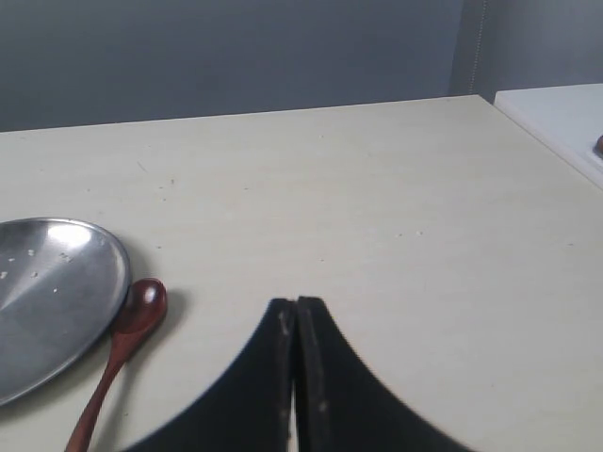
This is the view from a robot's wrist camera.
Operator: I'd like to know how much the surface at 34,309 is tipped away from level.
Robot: 1°
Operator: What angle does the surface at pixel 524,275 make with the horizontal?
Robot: 0°
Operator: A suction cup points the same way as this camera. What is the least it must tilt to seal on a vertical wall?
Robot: 37°
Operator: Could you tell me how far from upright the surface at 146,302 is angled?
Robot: 74°
